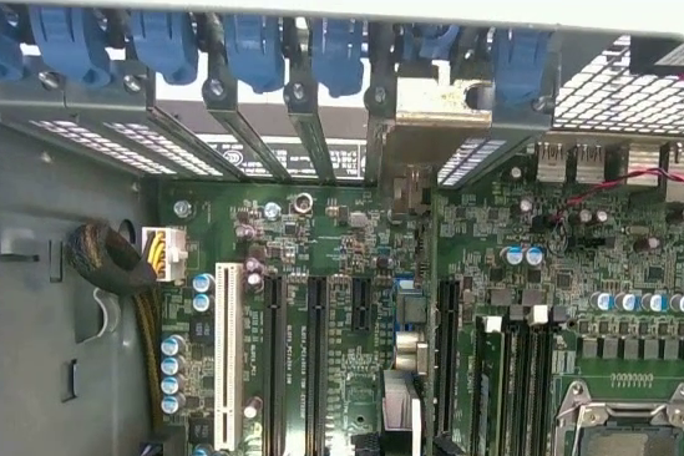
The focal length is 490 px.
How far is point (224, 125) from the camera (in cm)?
13.7
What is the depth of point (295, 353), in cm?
23.5
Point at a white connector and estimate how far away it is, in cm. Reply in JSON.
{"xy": [228, 315], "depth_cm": 22.2}
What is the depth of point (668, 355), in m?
0.238
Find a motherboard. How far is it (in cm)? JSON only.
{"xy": [558, 317], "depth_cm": 22.3}
